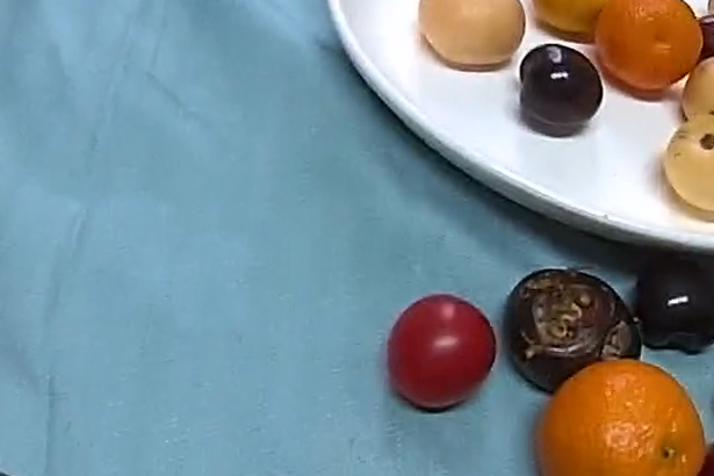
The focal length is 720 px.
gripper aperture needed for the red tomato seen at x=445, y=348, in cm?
3 cm
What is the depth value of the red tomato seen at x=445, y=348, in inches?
8 in
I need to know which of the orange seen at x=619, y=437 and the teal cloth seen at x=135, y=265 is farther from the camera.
The teal cloth
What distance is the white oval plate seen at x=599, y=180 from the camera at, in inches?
10 in
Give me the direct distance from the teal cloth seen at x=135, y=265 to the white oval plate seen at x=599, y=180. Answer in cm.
17 cm
